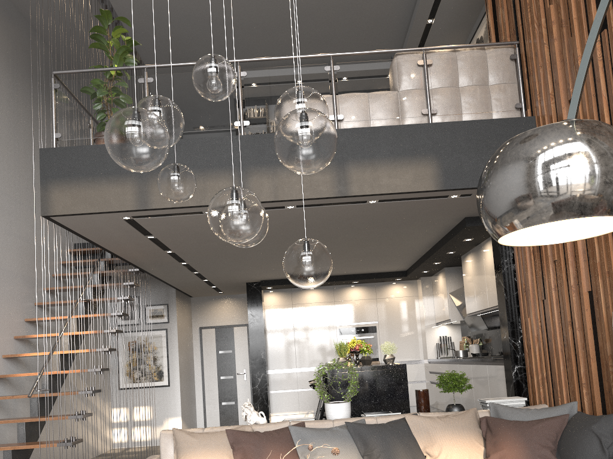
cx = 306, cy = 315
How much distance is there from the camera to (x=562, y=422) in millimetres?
3442

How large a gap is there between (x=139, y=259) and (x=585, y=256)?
193 inches

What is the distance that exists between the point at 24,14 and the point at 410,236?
573cm

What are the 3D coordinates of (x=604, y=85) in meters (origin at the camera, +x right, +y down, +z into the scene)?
(2.02, -1.55, 3.55)

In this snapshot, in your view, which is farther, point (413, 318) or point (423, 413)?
point (413, 318)

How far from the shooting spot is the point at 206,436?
369cm

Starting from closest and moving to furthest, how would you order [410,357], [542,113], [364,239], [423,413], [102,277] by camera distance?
[423,413], [542,113], [364,239], [102,277], [410,357]

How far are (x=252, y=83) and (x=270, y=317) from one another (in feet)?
16.3

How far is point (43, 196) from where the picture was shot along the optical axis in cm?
449

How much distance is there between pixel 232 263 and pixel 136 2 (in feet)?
11.5

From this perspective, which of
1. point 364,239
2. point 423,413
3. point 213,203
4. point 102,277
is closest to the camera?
point 213,203

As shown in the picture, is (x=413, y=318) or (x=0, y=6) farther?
(x=413, y=318)

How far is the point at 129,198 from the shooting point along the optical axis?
4494 mm

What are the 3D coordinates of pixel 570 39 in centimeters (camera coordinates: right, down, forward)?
(196, -205, 390)

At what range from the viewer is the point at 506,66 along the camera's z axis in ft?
15.3

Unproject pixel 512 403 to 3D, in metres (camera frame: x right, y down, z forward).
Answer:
(1.64, 0.71, 4.17)

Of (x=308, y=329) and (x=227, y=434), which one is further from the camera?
(x=308, y=329)

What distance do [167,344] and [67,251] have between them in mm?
2259

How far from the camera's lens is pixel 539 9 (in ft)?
14.2

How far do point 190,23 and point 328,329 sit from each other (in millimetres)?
5081

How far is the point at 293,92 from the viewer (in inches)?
85.7

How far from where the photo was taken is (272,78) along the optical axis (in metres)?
4.67

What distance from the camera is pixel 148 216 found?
4.73m
